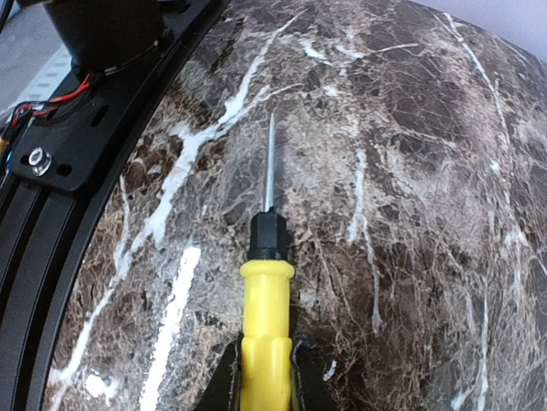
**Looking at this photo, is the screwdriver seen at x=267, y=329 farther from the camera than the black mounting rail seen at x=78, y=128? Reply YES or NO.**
NO

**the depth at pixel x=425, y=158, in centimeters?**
around 13.2 cm

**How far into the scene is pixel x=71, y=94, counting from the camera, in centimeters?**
around 13.6 cm

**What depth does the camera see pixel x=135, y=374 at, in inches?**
around 3.7 in

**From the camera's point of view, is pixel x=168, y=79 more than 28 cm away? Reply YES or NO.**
NO

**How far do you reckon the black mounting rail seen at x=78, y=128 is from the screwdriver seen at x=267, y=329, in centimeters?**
around 13.6 cm

